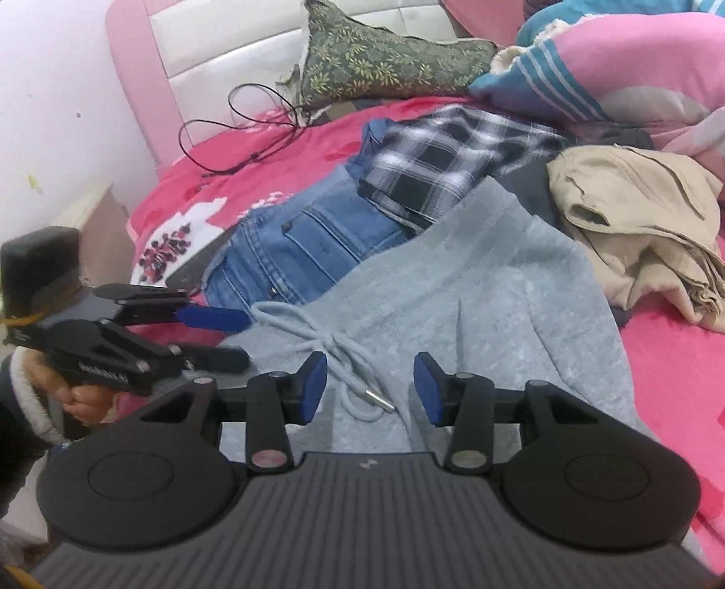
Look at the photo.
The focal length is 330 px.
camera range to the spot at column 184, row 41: 0.580 meters
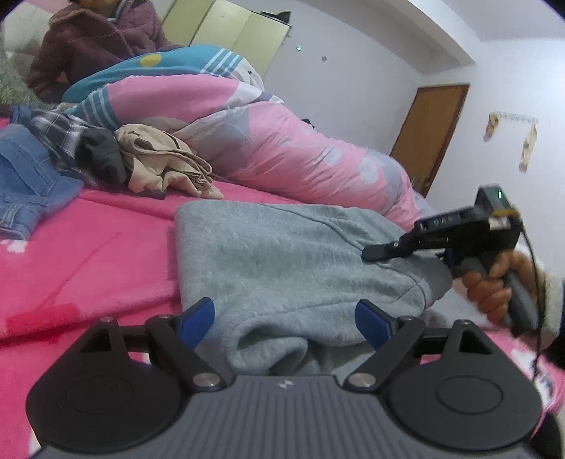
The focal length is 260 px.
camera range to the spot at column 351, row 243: 0.243 meters
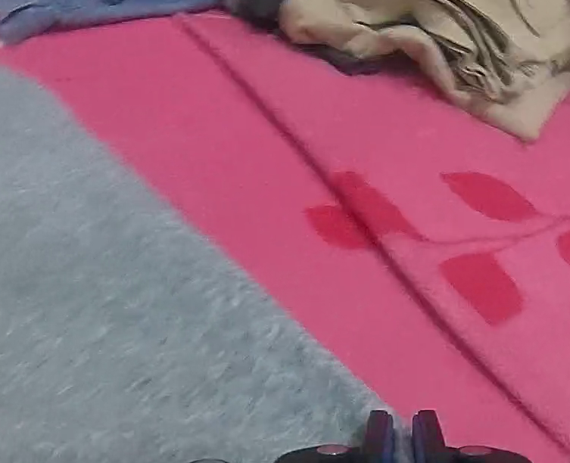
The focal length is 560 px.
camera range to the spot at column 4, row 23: 0.366 meters
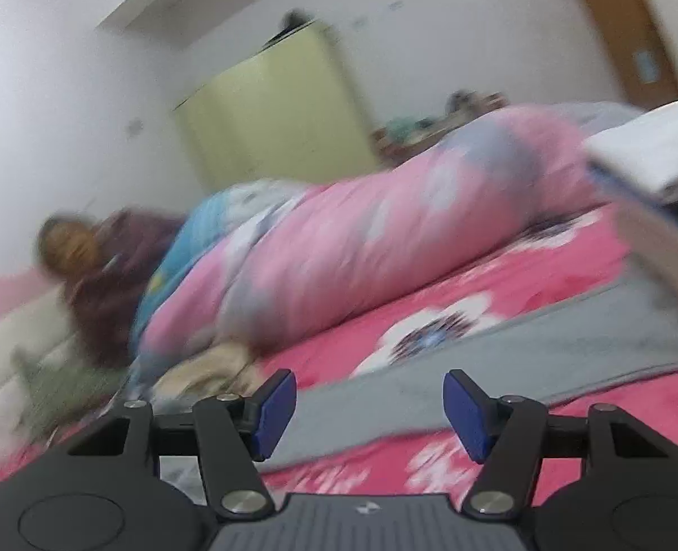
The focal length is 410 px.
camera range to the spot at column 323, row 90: 2.269 meters
